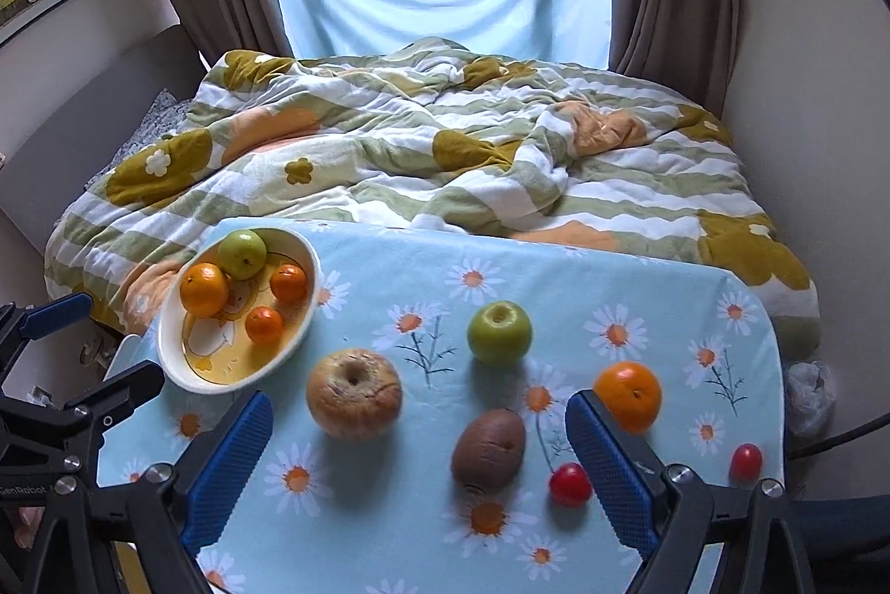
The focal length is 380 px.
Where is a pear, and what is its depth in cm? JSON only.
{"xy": [353, 394], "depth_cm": 24.7}
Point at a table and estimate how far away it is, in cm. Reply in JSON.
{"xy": [476, 547], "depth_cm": 22.5}
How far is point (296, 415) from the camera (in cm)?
30.5
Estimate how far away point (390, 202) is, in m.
0.69
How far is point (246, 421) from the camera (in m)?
0.09
